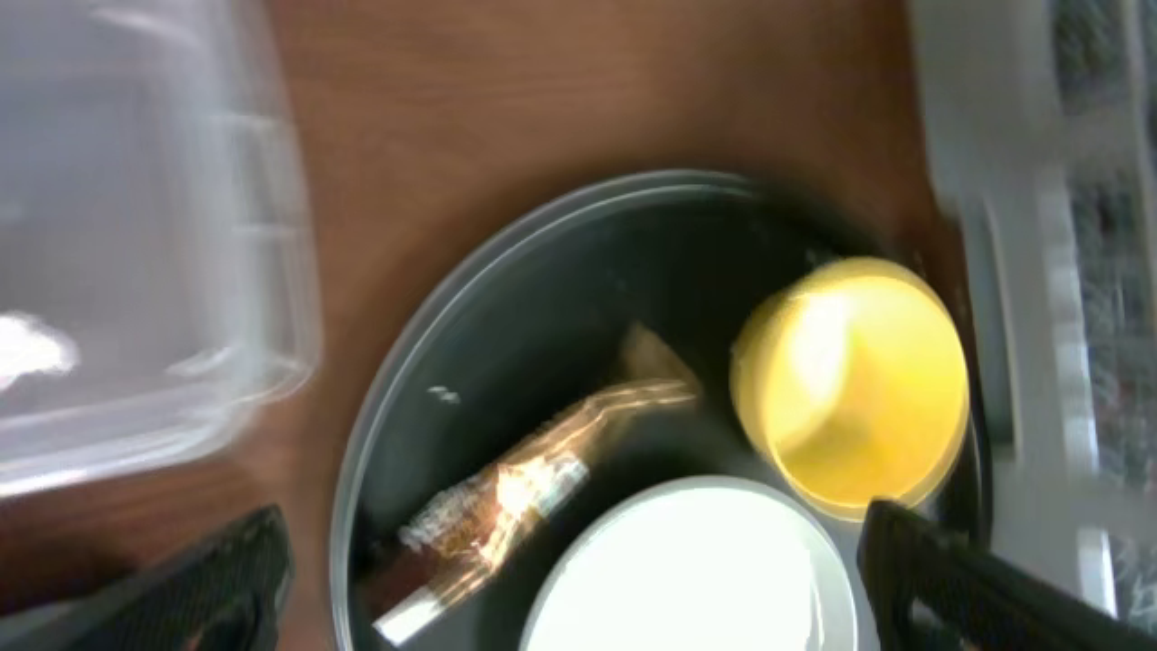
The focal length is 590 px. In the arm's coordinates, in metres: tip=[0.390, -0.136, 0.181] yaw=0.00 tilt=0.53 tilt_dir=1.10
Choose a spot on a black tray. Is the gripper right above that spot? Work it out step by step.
Black tray: pixel (664, 246)
Going straight down, the gripper lands at: (475, 403)
Error right in the picture: about 0.095 m
Error up in the picture: about 0.079 m
Picture right, in the arm's axes = (cos(yaw), sin(yaw)) = (cos(0.00), sin(0.00)) = (1.000, 0.000)
Picture up, in the arm's axes = (-sin(yaw), cos(yaw)) = (0.000, 1.000)
Move = error right * picture right + error up * picture up = 0.095 * (1.000, 0.000) + 0.079 * (0.000, 1.000) = (0.095, 0.079) m
Target = tip + move = (0.390, -0.136) + (0.095, 0.079) = (0.485, -0.057) m
Length of the move = sqrt(0.095^2 + 0.079^2) = 0.124 m
Lined up (within 0.02 m)? 0.124 >= 0.02, so no
